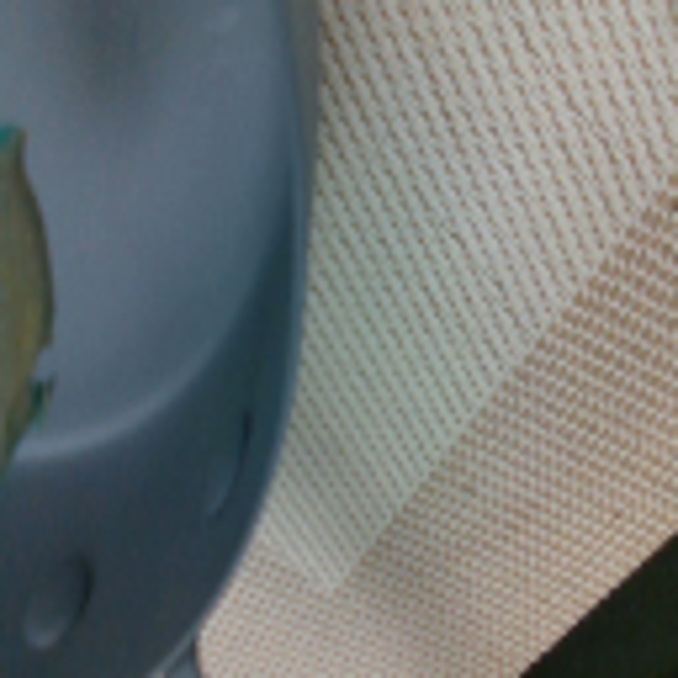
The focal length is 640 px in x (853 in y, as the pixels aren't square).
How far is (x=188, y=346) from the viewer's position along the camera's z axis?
86mm

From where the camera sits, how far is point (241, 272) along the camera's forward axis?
8.0 centimetres
